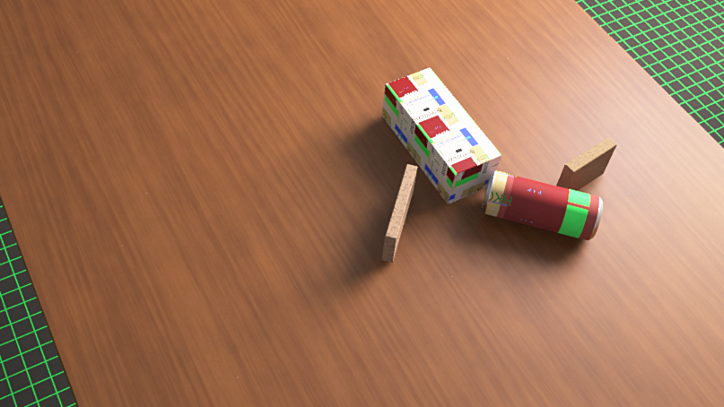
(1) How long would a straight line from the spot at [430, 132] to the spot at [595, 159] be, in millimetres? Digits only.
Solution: 200
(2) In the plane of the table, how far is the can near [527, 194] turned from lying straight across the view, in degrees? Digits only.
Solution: 16
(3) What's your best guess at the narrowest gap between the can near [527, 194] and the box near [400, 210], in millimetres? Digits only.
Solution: 85
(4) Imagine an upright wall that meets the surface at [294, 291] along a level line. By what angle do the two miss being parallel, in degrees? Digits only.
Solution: 90
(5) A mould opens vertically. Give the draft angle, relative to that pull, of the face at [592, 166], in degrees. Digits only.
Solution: 1
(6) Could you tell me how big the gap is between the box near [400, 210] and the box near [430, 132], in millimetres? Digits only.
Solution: 28
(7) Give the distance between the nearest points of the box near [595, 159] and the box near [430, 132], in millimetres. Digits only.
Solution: 76
